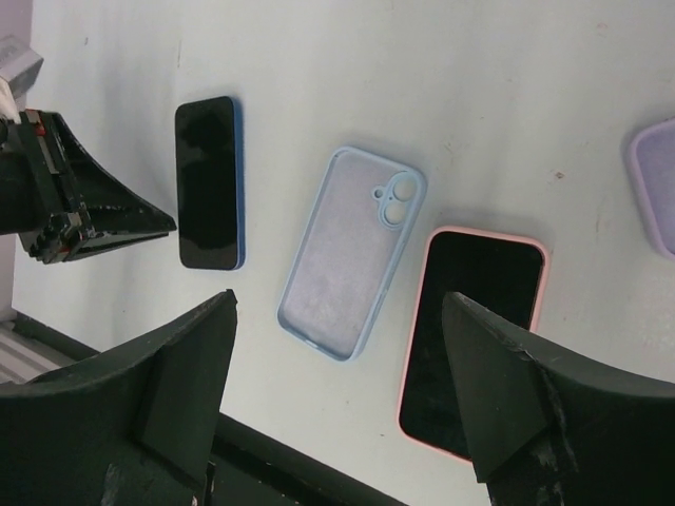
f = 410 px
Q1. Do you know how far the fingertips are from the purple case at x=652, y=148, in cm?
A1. 20.3 centimeters

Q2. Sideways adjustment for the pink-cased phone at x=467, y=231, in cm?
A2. Right: 8.1 centimeters

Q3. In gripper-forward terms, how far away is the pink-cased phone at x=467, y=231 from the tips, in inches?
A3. 3.8 inches

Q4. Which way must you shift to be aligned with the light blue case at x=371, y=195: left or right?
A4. Right

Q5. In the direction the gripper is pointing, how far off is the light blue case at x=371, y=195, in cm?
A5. 14.4 centimeters

